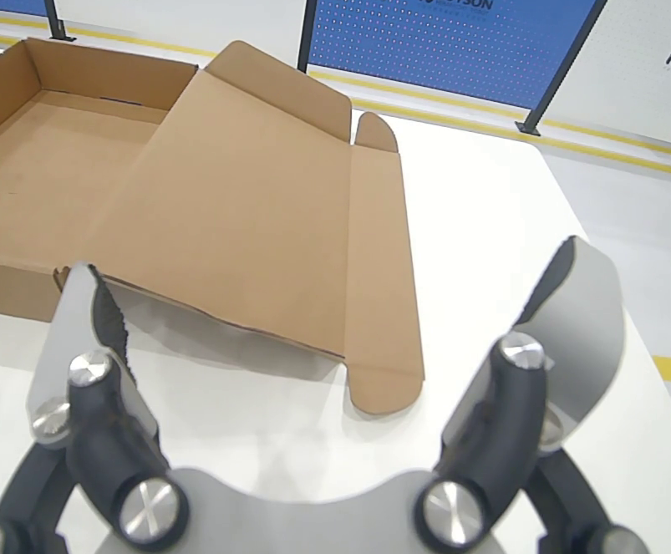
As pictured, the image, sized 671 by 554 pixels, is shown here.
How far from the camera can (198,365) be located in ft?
0.951

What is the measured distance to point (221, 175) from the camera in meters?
0.352

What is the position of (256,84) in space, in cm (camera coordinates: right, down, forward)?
(-9.2, -22.7, 45.1)

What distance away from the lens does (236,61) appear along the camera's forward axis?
0.437 meters

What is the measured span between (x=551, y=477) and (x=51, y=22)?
9.949 ft

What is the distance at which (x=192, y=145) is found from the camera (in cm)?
35.5

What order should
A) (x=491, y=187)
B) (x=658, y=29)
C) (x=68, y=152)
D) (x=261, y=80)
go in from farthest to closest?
(x=658, y=29)
(x=491, y=187)
(x=261, y=80)
(x=68, y=152)

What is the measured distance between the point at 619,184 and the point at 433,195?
2.261m

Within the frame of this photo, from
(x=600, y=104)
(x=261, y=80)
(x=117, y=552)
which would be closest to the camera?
(x=117, y=552)

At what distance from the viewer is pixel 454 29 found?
209.0 cm

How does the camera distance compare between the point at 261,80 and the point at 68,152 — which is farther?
the point at 261,80

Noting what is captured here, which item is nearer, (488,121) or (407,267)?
(407,267)

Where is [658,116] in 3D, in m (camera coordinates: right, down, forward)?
(1.947, -0.955, 2.361)

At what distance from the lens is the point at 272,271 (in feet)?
1.058

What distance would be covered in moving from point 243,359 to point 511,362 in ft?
0.808

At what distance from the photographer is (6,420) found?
0.783 feet

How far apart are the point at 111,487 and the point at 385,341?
0.917 ft

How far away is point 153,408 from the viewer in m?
0.265

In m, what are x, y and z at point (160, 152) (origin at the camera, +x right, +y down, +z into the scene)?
(-0.151, -0.108, 0.331)

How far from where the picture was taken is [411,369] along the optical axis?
0.320 m

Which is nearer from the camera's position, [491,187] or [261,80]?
[261,80]

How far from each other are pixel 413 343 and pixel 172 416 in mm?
190

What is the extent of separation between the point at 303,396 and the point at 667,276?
205.7cm
